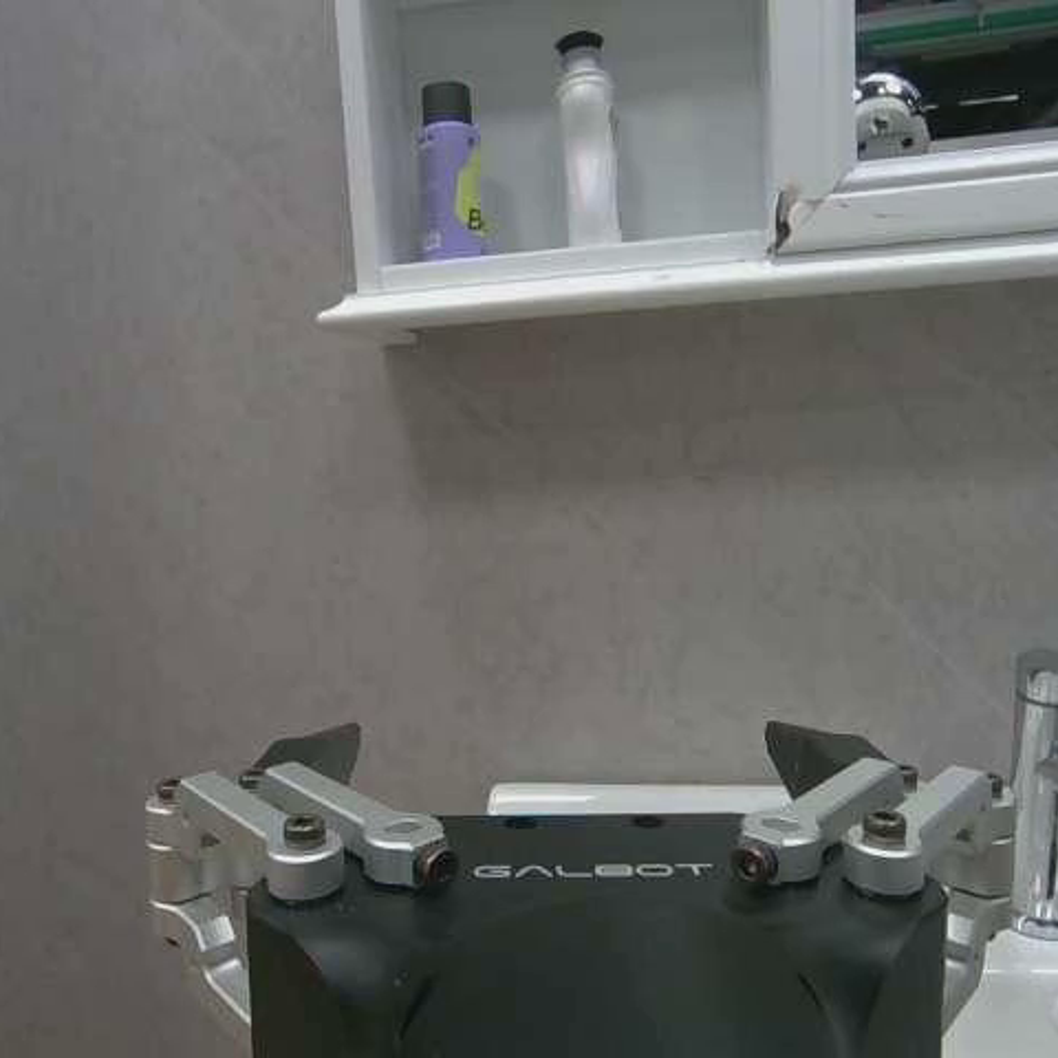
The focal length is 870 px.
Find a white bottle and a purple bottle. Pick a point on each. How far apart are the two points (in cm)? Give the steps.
White bottle: pixel (587, 87), depth ≈ 58.3 cm
Purple bottle: pixel (450, 142), depth ≈ 58.7 cm
Offset in the image plane ≈ 10.0 cm
Depth offset = 58.7 - 58.3 = 0.4 cm
Total distance = √(offset in the image plane² + depth offset²) = √(10.0² + 0.4²) = 10.0 cm
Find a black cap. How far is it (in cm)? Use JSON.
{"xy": [444, 98], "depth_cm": 58.4}
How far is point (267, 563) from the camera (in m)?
0.74
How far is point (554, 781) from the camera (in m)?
0.71
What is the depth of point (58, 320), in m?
0.74
